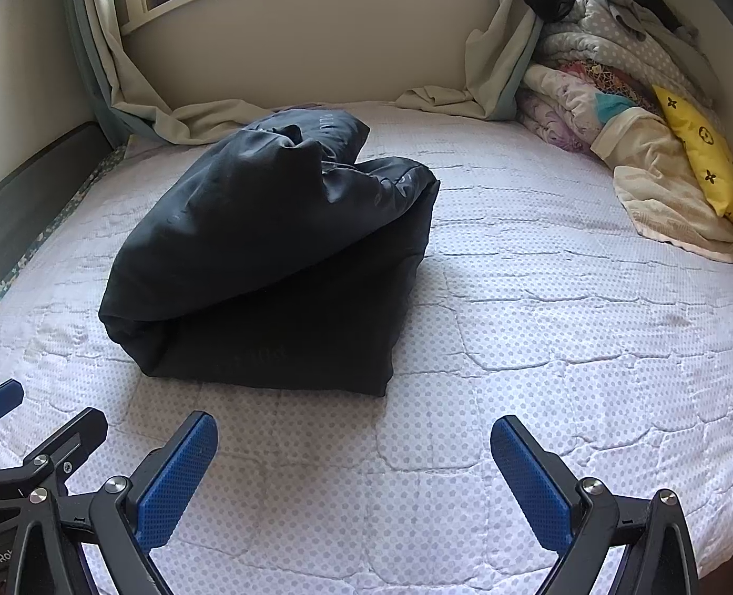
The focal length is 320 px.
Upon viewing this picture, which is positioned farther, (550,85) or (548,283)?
(550,85)

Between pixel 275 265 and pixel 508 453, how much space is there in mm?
157

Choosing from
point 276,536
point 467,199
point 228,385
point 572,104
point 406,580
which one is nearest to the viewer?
point 406,580

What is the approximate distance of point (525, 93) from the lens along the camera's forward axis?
0.680 meters

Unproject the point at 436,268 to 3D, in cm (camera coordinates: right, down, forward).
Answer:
(7.1, -3.0, 32.8)

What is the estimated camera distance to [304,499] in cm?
17.9

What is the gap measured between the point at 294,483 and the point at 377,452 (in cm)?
6.1

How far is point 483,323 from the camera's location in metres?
0.273

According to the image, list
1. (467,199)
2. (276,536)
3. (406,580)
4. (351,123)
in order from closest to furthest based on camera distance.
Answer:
(406,580)
(276,536)
(351,123)
(467,199)

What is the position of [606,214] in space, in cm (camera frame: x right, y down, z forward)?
(37.5, -13.8, 39.4)

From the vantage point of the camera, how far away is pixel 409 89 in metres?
0.875

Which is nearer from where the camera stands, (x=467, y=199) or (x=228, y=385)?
(x=228, y=385)

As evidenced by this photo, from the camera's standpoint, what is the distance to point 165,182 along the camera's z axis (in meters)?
0.628

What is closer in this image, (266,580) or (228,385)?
(266,580)

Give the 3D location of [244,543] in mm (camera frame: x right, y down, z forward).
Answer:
(-78, 159, 155)

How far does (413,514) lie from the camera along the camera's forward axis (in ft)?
0.543

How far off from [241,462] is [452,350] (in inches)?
7.31

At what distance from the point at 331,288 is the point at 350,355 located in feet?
0.170

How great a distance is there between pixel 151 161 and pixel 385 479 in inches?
40.93

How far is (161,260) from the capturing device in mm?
175

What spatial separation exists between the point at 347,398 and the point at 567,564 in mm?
206

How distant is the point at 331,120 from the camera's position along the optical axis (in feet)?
0.927

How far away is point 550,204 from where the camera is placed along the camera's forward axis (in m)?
0.409
